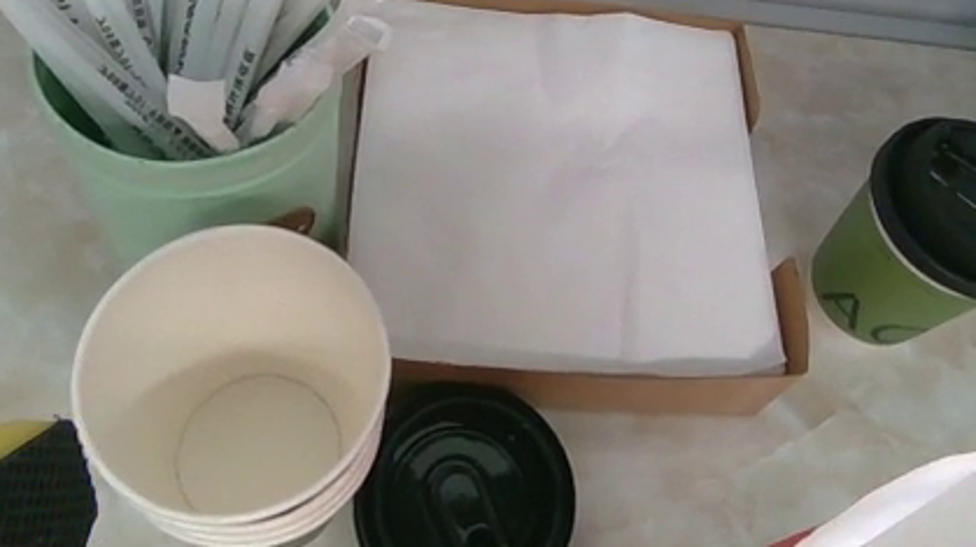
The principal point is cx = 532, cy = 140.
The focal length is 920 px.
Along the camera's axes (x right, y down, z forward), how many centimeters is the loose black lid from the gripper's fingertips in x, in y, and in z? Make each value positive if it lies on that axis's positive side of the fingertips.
(-2.8, 11.6, 29.0)
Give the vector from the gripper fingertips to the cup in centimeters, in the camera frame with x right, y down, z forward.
(17.3, 0.5, 29.0)
